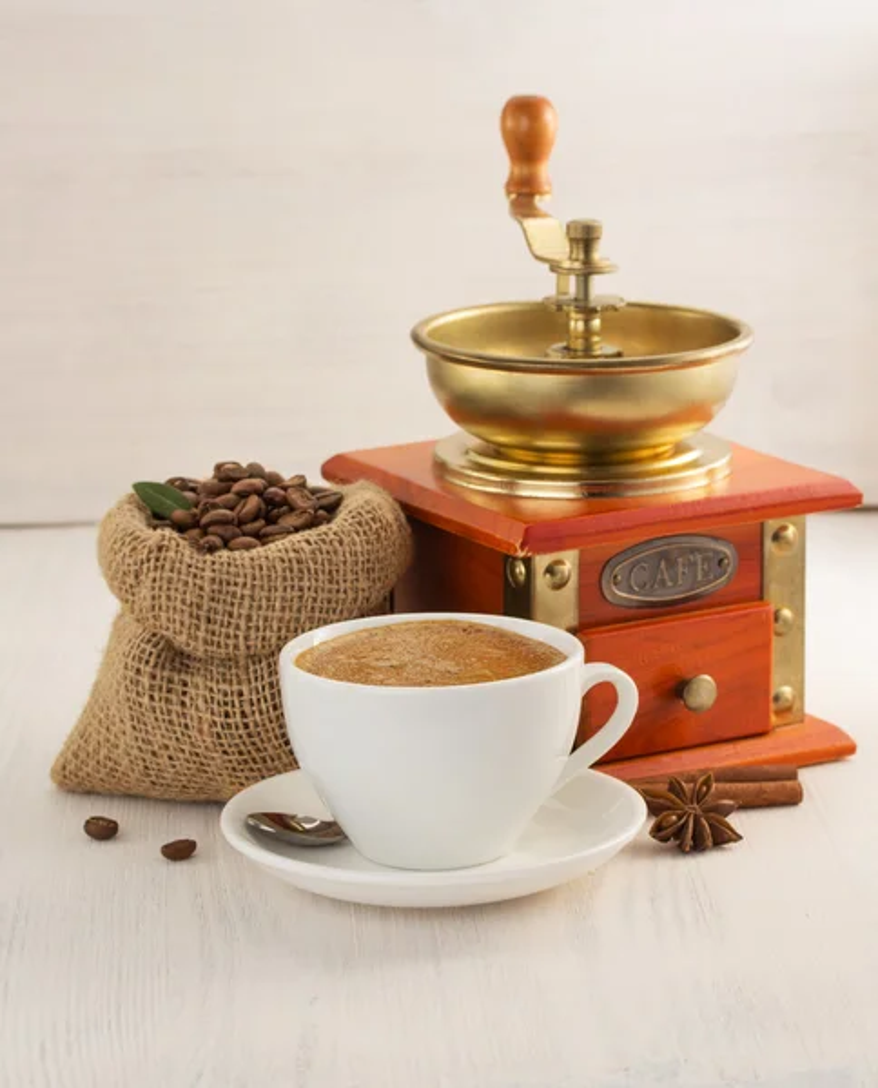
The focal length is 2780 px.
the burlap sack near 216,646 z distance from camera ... 99.9 centimetres
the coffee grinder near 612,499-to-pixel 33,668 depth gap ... 17.5 centimetres
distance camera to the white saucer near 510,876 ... 89.9 centimetres
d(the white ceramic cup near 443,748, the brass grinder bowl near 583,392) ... 18.5 centimetres
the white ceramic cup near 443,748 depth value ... 90.0 centimetres
